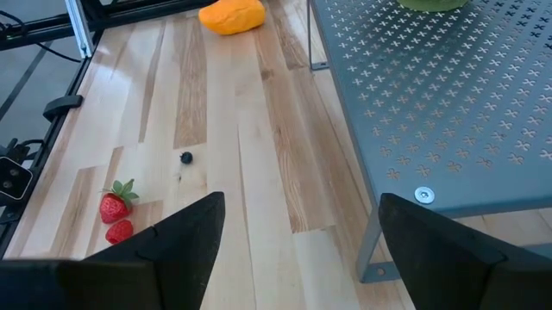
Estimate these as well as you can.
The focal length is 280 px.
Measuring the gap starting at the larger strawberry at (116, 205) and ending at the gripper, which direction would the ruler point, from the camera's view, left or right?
Right

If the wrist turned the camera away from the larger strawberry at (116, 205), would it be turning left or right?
Right

